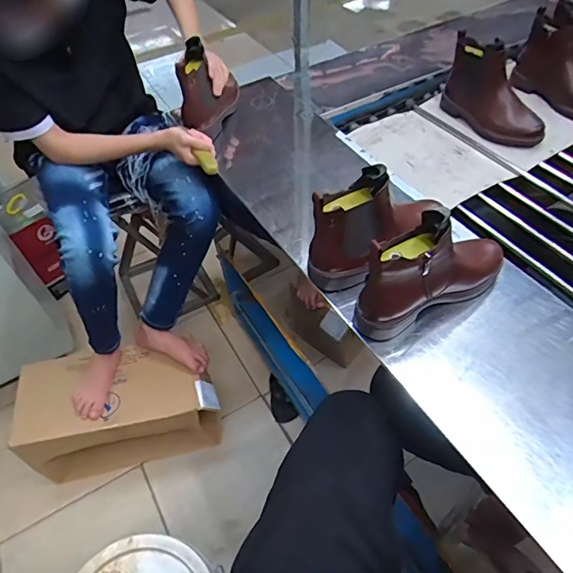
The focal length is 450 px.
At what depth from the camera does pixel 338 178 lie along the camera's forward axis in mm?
883

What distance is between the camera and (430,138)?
1.021 m

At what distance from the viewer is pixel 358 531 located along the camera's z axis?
0.543 meters

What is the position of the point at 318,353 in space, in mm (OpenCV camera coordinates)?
(108, 224, 1501)

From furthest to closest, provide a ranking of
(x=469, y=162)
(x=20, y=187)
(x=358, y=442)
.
(x=20, y=187) → (x=469, y=162) → (x=358, y=442)

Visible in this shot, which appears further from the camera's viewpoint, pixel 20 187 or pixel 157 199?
pixel 20 187

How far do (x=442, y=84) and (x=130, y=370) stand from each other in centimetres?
108.8

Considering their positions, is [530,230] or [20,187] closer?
[530,230]

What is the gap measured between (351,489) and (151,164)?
80.7cm

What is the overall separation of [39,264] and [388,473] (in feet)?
4.244

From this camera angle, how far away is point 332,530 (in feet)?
1.763

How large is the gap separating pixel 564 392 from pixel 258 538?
0.442m

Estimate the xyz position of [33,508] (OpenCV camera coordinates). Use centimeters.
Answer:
(-68.5, 60.3, 121.8)

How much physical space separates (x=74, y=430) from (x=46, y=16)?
0.876 metres

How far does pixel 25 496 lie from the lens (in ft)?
3.997

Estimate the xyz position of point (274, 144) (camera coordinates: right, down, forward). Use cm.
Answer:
(-2.5, -29.9, 94.4)

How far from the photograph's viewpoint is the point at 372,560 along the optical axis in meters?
0.518

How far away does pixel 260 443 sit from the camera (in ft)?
4.334

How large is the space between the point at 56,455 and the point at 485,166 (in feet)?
4.044

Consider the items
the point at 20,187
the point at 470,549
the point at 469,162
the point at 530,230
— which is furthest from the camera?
the point at 20,187

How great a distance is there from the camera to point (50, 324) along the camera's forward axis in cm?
128.7

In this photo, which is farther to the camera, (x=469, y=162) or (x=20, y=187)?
(x=20, y=187)

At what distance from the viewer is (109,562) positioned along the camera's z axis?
842 mm
